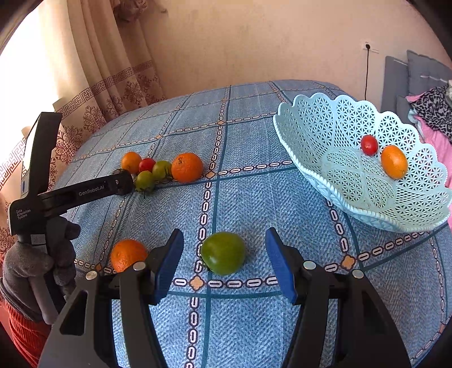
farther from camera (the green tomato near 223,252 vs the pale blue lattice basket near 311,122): The pale blue lattice basket
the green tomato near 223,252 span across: 35 millimeters
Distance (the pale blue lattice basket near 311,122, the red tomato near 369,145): 86 millimeters
